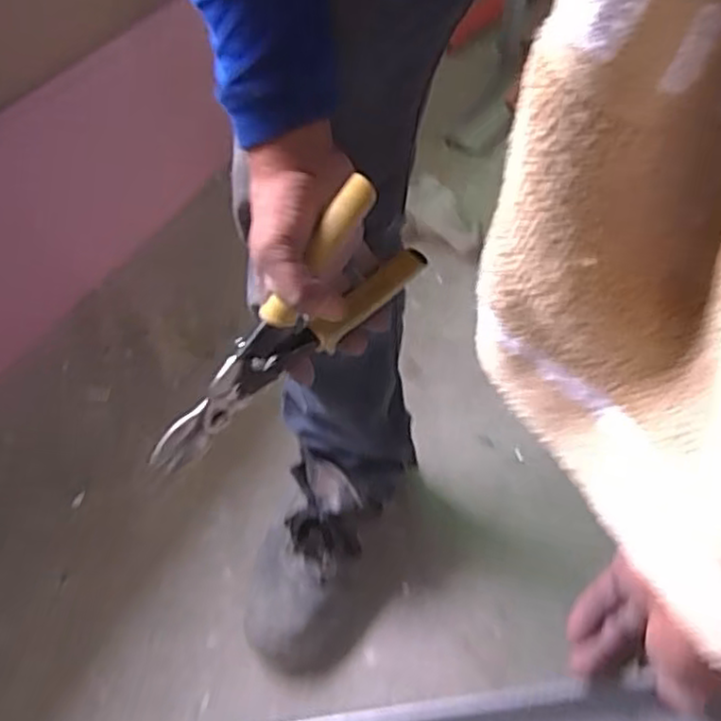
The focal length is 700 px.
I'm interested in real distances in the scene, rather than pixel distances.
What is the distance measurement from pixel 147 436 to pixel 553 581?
52.1 cm

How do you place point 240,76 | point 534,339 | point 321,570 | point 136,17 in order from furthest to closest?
point 136,17
point 321,570
point 240,76
point 534,339

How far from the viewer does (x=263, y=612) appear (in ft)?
2.37

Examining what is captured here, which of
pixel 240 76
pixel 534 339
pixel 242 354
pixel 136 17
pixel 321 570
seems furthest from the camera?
pixel 136 17

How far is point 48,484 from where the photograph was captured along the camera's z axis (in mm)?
864

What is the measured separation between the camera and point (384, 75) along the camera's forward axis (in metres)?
0.46

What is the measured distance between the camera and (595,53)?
109 mm

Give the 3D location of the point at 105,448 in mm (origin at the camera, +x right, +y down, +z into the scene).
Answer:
(-337, 112, 898)

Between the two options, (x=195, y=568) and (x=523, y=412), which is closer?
(x=523, y=412)

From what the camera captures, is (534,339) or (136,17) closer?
(534,339)

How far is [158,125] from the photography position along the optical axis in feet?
3.79

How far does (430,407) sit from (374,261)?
455 mm

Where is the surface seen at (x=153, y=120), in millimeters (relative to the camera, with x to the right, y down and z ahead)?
(-359, -414, 1150)

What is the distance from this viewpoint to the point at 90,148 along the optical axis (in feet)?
3.54

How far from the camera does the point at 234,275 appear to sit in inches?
42.43

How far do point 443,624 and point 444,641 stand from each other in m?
0.02

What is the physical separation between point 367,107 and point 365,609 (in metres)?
0.53

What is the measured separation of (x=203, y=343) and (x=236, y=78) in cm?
65.6

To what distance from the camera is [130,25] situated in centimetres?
109.4

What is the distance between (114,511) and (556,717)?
55.6cm

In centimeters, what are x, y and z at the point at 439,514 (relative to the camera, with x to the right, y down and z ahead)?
(8.8, 17.8, 85.8)

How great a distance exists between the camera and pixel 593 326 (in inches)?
5.73
